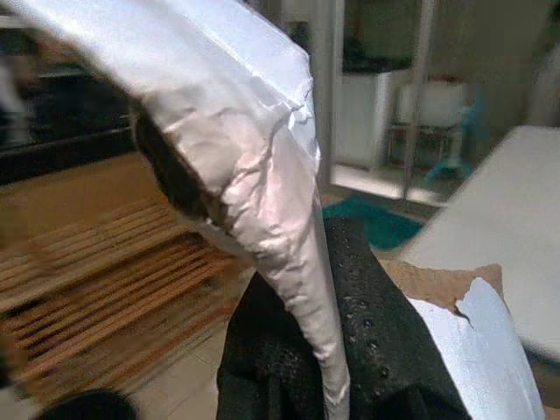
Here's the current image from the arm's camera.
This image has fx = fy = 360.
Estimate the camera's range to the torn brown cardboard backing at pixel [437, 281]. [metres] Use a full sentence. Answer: In this image, the depth of the torn brown cardboard backing at pixel [437, 281] is roughly 0.148 m.
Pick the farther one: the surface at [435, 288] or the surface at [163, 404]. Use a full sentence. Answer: Of the surface at [435, 288] and the surface at [163, 404], the one farther from the camera is the surface at [163, 404].
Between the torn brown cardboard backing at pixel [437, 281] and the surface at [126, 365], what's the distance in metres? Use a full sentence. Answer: The estimated distance from the surface at [126, 365] to the torn brown cardboard backing at pixel [437, 281] is 0.999 m.
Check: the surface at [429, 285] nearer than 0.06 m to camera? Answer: no
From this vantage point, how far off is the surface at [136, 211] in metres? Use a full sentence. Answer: The z-distance from the camera to the surface at [136, 211] is 1.052 m.
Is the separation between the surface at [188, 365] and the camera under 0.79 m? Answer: no
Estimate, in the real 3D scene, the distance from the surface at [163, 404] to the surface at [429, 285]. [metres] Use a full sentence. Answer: The distance from the surface at [163, 404] to the surface at [429, 285] is 0.976 m.
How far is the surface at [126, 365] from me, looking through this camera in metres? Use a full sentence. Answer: Seen from the camera, the surface at [126, 365] lies at a depth of 0.939 m.
